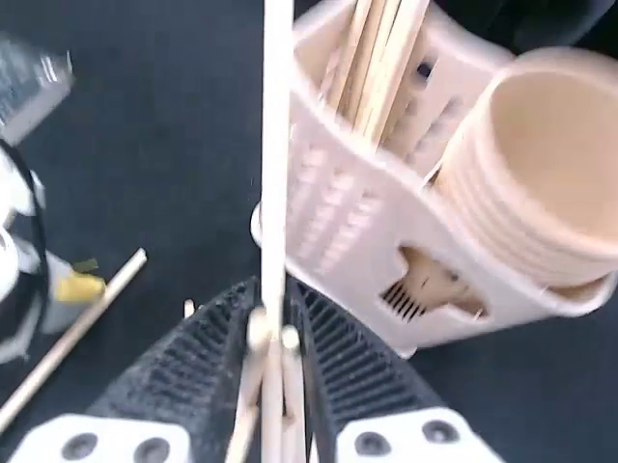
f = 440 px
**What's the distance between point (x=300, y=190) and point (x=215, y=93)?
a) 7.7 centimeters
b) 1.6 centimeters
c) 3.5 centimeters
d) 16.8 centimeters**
d

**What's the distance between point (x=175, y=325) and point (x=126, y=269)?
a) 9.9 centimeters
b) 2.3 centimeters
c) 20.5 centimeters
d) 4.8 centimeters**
d

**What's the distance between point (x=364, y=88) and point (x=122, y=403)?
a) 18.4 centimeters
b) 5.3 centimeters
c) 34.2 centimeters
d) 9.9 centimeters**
a

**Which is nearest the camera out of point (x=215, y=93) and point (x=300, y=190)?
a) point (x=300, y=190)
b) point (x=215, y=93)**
a

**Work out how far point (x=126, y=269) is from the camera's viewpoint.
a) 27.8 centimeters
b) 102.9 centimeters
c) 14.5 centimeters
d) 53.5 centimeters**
a

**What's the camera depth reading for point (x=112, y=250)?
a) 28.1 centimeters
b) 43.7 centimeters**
a

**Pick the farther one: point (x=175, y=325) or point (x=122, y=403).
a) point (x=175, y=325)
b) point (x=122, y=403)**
a

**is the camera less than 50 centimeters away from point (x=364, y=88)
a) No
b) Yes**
b

